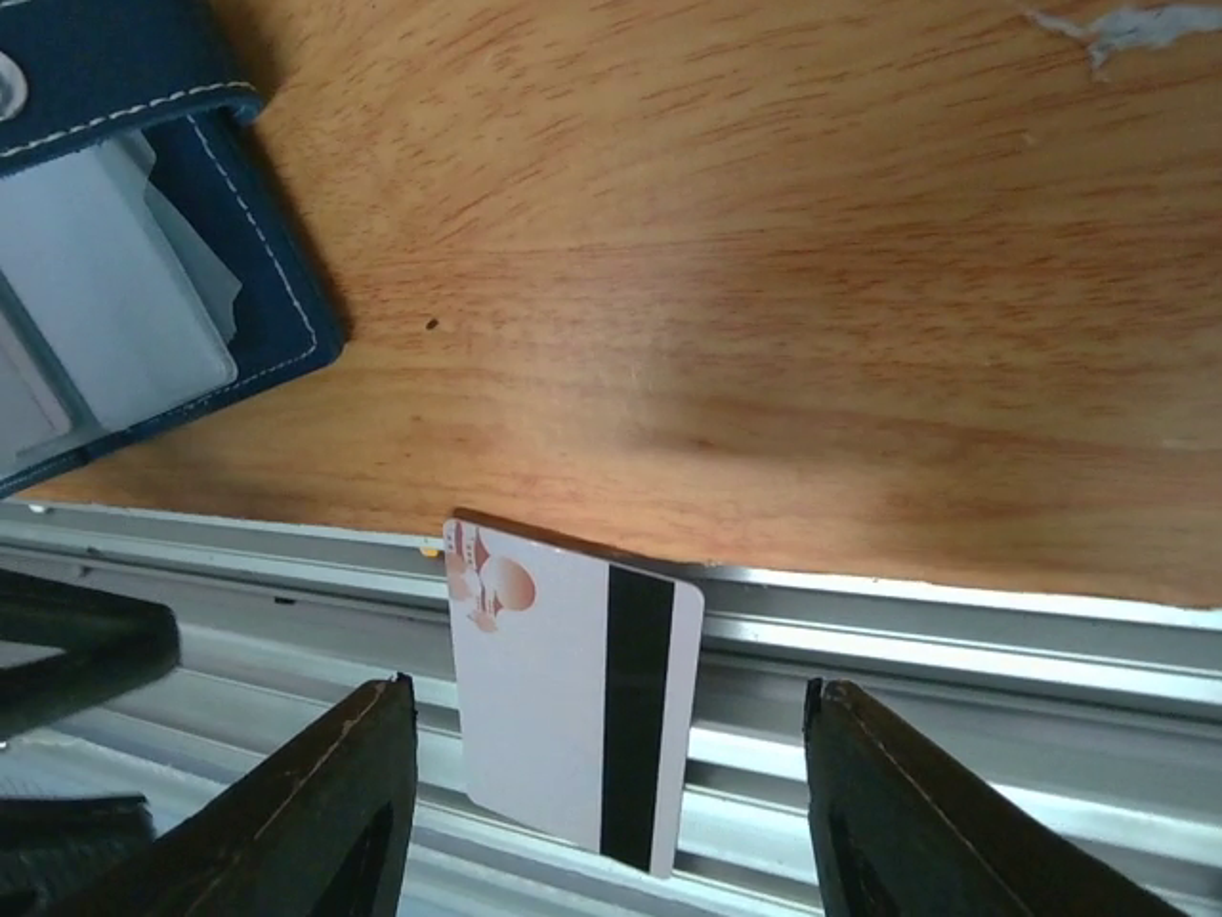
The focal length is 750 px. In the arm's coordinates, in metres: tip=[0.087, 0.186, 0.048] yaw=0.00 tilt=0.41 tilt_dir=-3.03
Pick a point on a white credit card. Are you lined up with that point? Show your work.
White credit card: at (575, 644)
Spot straight below the gripper: (710, 541)
Error right in the image: about -0.024 m
Error up in the image: about -0.029 m
Image right, in the arm's axes = (cos(yaw), sin(yaw)) = (cos(0.00), sin(0.00)) = (1.000, 0.000)
Image up, in the arm's axes = (-sin(yaw), cos(yaw)) = (0.000, 1.000)
Move = error right * image right + error up * image up = -0.024 * (1.000, 0.000) + (-0.029) * (0.000, 1.000) = (-0.024, -0.029) m
Target = tip + move = (0.087, 0.186) + (-0.024, -0.029) = (0.063, 0.157) m
Distance to move = sqrt((-0.024)^2 + (-0.029)^2) = 0.038 m
Lined up (within 0.02 m)? 0.038 >= 0.02, so no
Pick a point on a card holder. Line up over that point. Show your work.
Card holder: at (117, 71)
Spot straight below the gripper: (710, 541)
Error right in the image: about -0.082 m
Error up in the image: about 0.073 m
Image right, in the arm's axes = (cos(yaw), sin(yaw)) = (cos(0.00), sin(0.00)) = (1.000, 0.000)
Image up, in the arm's axes = (-sin(yaw), cos(yaw)) = (0.000, 1.000)
Move = error right * image right + error up * image up = -0.082 * (1.000, 0.000) + 0.073 * (0.000, 1.000) = (-0.082, 0.073) m
Target = tip + move = (0.087, 0.186) + (-0.082, 0.073) = (0.005, 0.259) m
Distance to move = sqrt((-0.082)^2 + 0.073^2) = 0.110 m
Already lined up (within 0.02 m)? 0.110 >= 0.02, so no
